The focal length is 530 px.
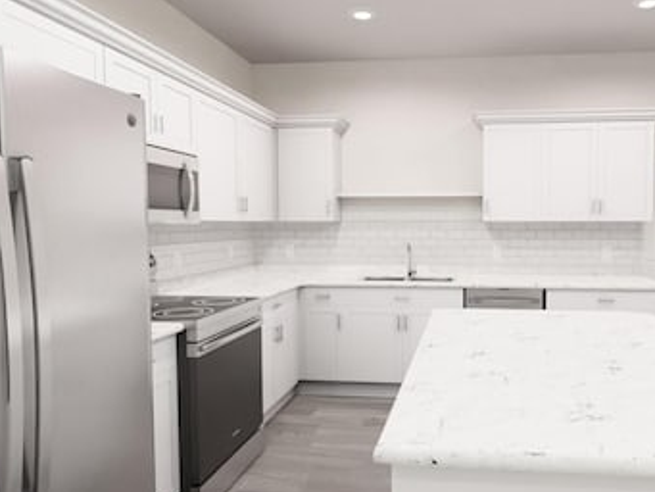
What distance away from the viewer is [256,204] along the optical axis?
4215mm

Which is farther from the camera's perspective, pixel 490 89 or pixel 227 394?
pixel 490 89

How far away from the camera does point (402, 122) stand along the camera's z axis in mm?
4593

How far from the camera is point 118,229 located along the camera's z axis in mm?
1658

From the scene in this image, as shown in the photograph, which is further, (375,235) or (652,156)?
(375,235)

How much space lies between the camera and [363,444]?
3.24 metres

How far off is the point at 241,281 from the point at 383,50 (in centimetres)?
220

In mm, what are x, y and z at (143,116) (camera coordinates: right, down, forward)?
(-564, -410, 1794)

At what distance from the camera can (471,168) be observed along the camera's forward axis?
444 centimetres

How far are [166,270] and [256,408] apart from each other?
1.12 meters

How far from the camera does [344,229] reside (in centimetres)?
478

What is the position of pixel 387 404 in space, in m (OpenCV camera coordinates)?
(0.47, 1.20, 3.95)

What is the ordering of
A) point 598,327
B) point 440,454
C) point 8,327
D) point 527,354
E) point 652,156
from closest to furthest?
point 440,454
point 8,327
point 527,354
point 598,327
point 652,156

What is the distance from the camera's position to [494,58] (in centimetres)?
435

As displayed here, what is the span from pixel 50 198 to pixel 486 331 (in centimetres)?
136

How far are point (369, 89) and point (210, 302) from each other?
2572mm

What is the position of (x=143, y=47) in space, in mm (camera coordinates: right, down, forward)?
(-864, -963, 2749)

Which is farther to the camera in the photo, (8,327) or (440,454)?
(8,327)

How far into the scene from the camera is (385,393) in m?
4.10

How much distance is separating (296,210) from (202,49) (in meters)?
1.41

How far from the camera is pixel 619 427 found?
92 centimetres

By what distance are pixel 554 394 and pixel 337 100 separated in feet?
13.1

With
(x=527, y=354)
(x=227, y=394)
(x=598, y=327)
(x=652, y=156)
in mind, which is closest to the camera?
(x=527, y=354)
